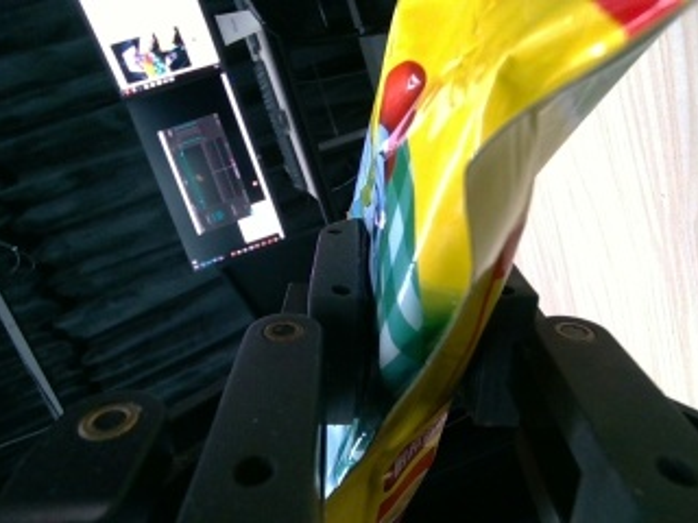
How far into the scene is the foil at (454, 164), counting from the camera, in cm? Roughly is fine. 6 cm.
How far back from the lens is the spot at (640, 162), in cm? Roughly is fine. 27 cm.
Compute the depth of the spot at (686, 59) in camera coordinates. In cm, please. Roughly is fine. 22 cm.
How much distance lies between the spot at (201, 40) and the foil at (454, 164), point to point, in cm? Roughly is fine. 167 cm.
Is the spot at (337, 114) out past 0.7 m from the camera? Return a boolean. True
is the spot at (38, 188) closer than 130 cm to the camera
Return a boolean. False
